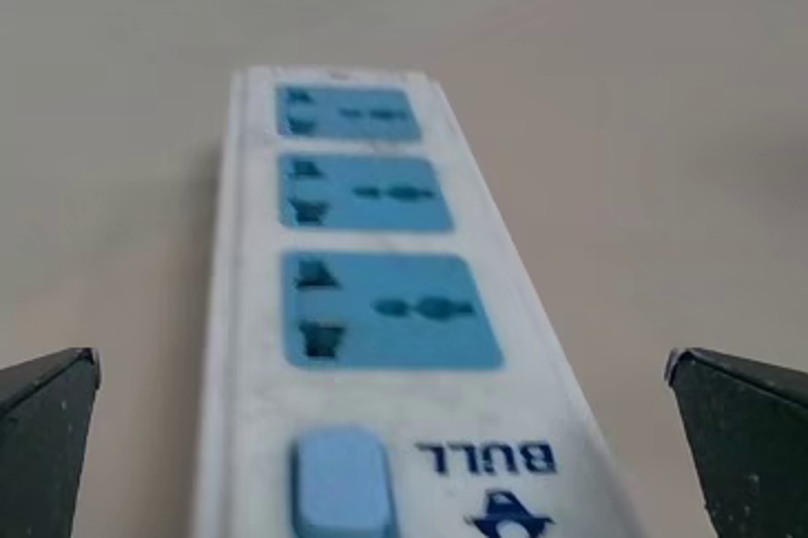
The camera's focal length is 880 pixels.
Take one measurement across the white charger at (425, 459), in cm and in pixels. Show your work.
True span ≈ 5.3 cm
Edges: (200, 444), (615, 472)
Span in the image = √((615 − 200)² + (472 − 444)²) = 416 px
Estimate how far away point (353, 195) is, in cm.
16.8
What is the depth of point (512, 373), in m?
0.13
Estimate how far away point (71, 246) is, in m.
0.21
